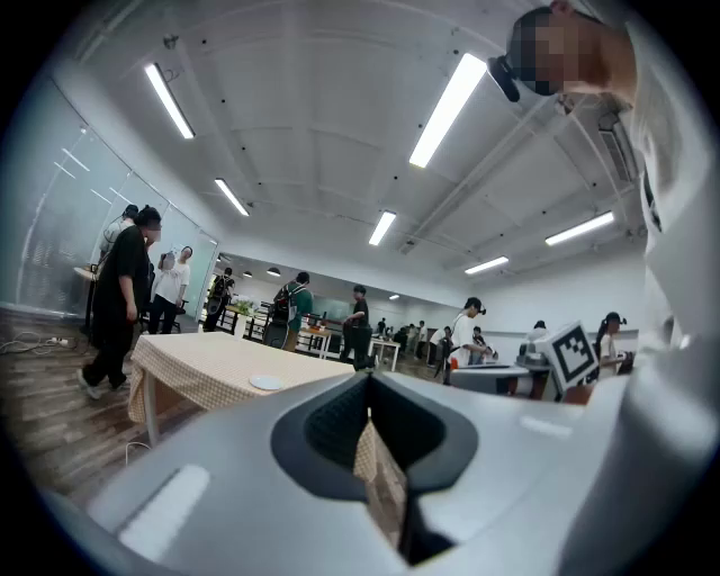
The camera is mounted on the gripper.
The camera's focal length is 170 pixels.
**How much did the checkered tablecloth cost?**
Can't tell from the photo

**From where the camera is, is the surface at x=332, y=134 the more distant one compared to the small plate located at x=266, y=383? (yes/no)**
yes

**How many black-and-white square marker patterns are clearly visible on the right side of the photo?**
Just one

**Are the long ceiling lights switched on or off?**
The long ceiling lights are switched on.

